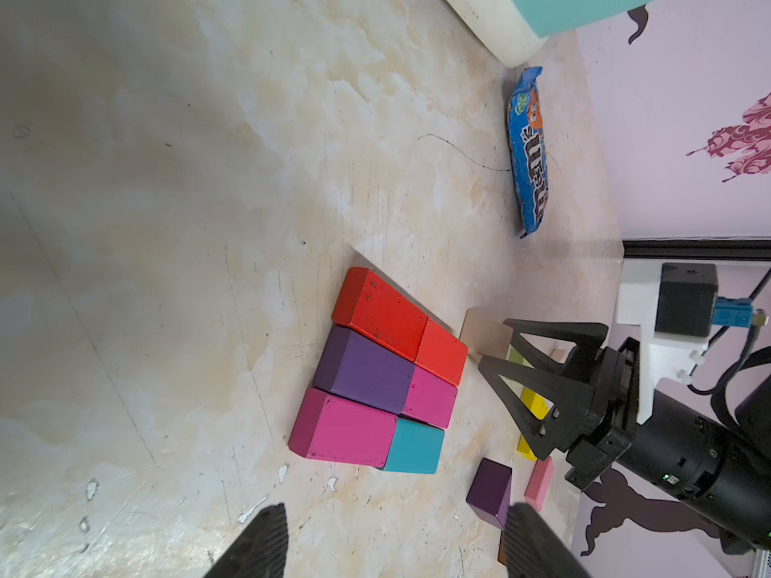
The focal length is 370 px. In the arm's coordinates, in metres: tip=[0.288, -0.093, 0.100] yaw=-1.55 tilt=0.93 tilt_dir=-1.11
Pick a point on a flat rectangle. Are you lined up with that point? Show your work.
Flat rectangle: at (379, 373)
Going straight down, the gripper lands at: (224, 432)
Offset right in the image ≈ 0.078 m
Offset up in the image ≈ 0.009 m
Image right, in the arm's axes = (cos(yaw), sin(yaw)) = (cos(-1.55), sin(-1.55)) = (0.021, -1.000)
Image up, in the arm's axes = (-sin(yaw), cos(yaw)) = (1.000, 0.021)
Move = offset right × image right + offset up × image up = 0.078 × (0.021, -1.000) + 0.009 × (1.000, 0.021) = (0.011, -0.078) m
Target = tip + move = (0.288, -0.093) + (0.011, -0.078) = (0.299, -0.171) m
Length of the move = √(0.011² + (-0.078)²) = 0.079 m
Lined up (within 0.02 m)? 0.079 ≥ 0.02, so no
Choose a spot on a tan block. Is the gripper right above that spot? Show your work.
Tan block: at (486, 339)
Going straight down, the gripper lands at: (224, 432)
Offset right in the image ≈ 0.210 m
Offset up in the image ≈ 0.010 m
Image right, in the arm's axes = (cos(yaw), sin(yaw)) = (cos(-1.55), sin(-1.55)) = (0.021, -1.000)
Image up, in the arm's axes = (-sin(yaw), cos(yaw)) = (1.000, 0.021)
Move = offset right × image right + offset up × image up = 0.210 × (0.021, -1.000) + 0.010 × (1.000, 0.021) = (0.014, -0.210) m
Target = tip + move = (0.288, -0.093) + (0.014, -0.210) = (0.302, -0.303) m
Length of the move = √(0.014² + (-0.210)²) = 0.210 m
Lined up (within 0.02 m)? 0.210 ≥ 0.02, so no
